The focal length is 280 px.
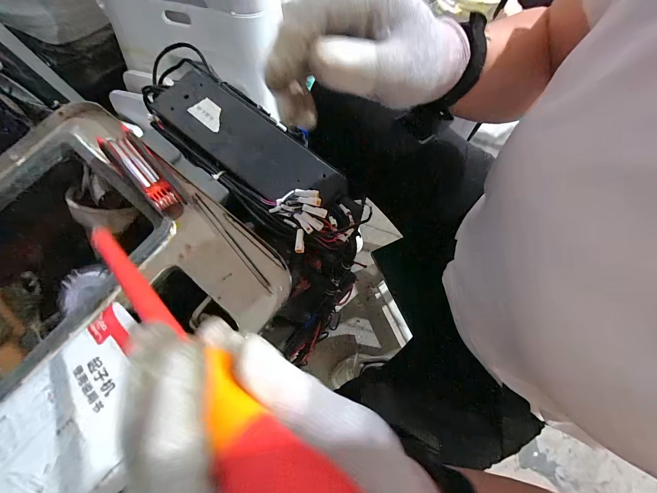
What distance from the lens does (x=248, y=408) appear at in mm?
99

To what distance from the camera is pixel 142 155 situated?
32.1 centimetres

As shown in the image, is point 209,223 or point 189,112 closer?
point 209,223

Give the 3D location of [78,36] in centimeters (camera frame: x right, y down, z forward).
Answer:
(-80.9, -67.8, 91.5)

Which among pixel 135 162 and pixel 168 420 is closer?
pixel 168 420

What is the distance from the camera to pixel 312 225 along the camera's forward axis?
1.001 ft

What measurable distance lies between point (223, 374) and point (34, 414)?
27.9 centimetres

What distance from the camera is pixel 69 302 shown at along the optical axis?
0.350 m

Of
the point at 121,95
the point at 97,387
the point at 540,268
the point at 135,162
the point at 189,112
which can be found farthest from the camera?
the point at 121,95

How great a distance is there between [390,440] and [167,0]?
956mm

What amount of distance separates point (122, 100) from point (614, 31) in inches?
38.11

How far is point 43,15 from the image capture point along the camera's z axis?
0.842 meters

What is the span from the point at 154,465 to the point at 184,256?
10.56 inches

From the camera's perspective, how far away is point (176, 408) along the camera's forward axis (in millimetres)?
82

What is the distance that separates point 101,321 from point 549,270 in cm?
38.2

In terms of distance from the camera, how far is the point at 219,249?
0.315 meters

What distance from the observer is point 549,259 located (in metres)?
0.185

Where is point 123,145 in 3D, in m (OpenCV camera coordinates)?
(-0.236, -0.117, 0.327)

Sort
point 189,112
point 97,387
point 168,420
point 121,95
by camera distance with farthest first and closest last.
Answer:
point 121,95 → point 189,112 → point 97,387 → point 168,420

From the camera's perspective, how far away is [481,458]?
378 mm

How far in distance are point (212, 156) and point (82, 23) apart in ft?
3.413

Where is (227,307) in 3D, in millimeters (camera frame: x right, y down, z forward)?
(-106, 64, 296)

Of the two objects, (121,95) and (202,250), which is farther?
(121,95)
